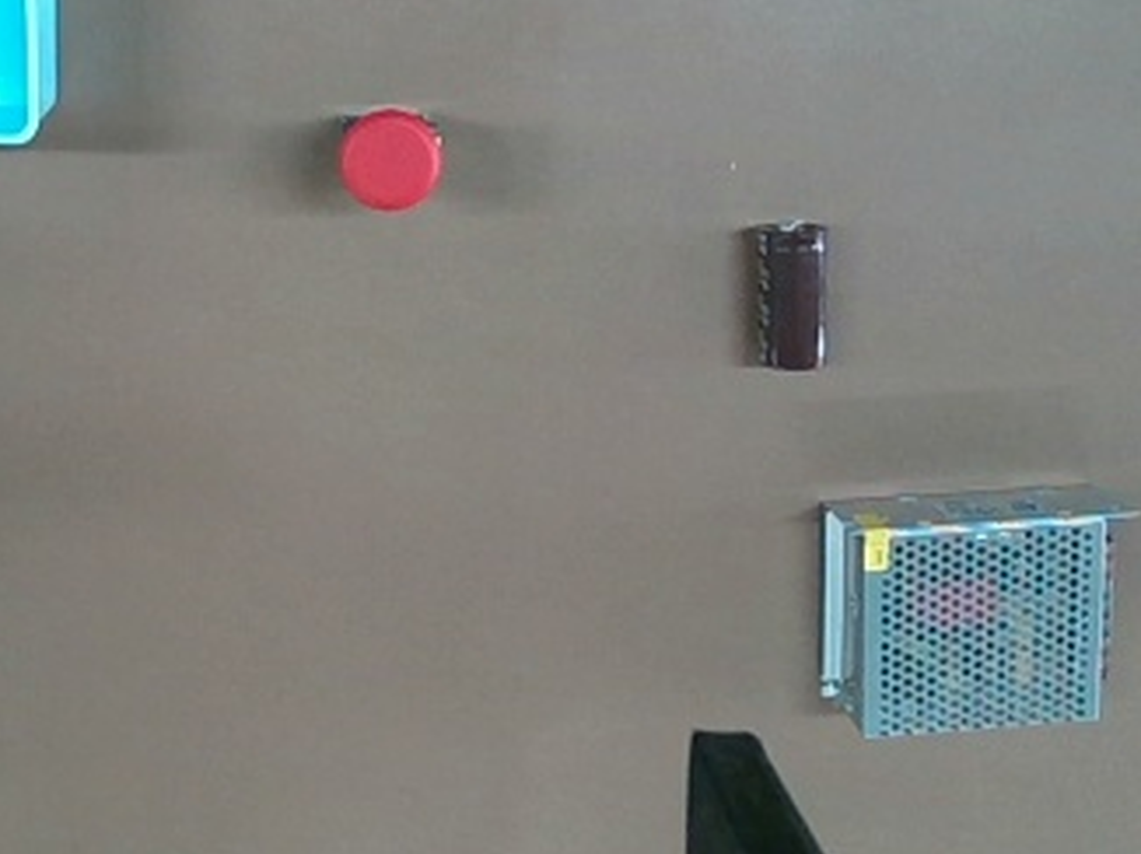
Operator: Is the horizontal gap from the box at (47, 1) to the left edge bigger than half the image width? Return JSON.
Robot: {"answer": "no"}
Operator: Turn this picture through a full turn: is the box at (47, 1) then on the right or left of it? Return JSON.
Robot: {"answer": "left"}
